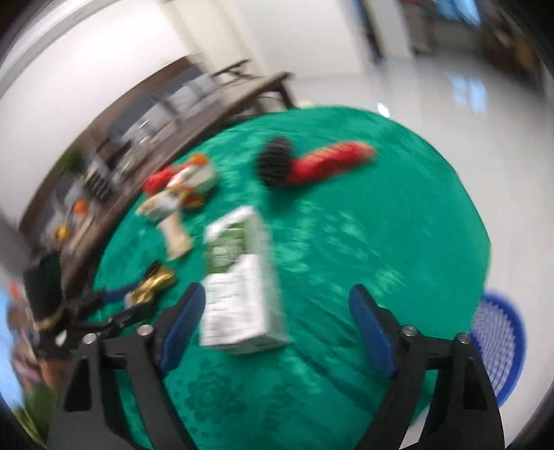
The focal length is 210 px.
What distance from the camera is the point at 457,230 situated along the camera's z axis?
13.5cm

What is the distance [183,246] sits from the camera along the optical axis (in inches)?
9.55

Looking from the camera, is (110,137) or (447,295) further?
(110,137)

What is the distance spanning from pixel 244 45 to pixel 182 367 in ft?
11.093

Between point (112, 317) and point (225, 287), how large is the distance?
13.8 centimetres

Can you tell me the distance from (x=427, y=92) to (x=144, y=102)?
253.0 cm

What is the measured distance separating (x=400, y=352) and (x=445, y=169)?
214 millimetres

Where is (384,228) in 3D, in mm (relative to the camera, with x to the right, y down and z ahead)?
(96, 0, 169)

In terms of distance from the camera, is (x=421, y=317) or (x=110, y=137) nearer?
(x=421, y=317)

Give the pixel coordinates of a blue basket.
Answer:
(499, 342)

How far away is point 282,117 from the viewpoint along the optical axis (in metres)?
0.426

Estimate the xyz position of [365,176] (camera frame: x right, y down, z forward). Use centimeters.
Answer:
(10.1, -5.8, 21.8)

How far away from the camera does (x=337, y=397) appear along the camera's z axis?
0.325 ft

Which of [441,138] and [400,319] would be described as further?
[441,138]

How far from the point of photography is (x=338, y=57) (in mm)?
1731

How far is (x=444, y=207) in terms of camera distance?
15.2cm

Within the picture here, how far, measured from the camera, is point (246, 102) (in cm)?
65.2

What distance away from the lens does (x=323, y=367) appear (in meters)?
0.115
